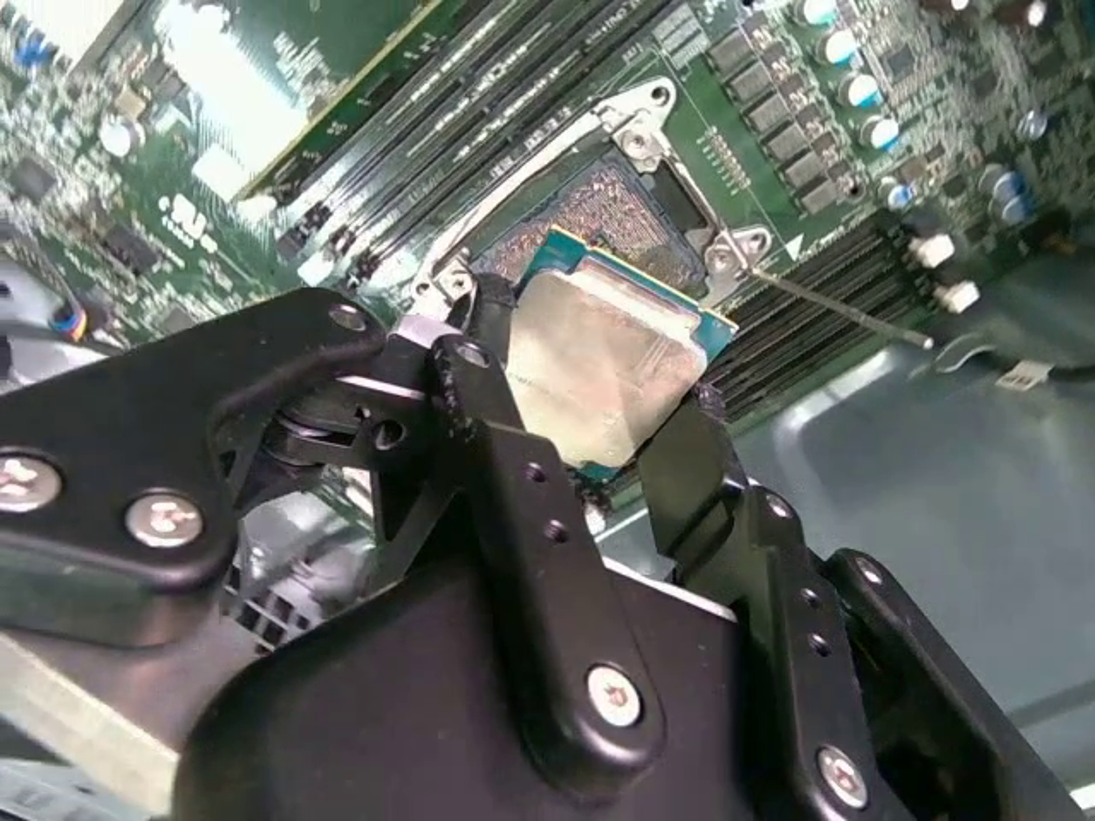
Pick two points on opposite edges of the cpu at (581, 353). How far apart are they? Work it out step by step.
Physical span ≈ 4.1 cm
Opposite edges: (512, 315), (676, 406)
Span in pixels = √((676 − 512)² + (406 − 315)²) = 188 px
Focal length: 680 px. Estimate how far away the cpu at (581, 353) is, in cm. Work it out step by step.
Distance = focal length × physical span / span in pixels = 680 × 4.1 / 188 = 14.8 cm
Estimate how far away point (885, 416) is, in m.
0.226
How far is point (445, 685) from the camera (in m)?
0.063
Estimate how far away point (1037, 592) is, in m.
0.159
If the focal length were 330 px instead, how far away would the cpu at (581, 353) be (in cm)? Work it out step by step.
Distance = focal length × physical span / span in pixels = 330 × 4.1 / 188 = 7.2 cm
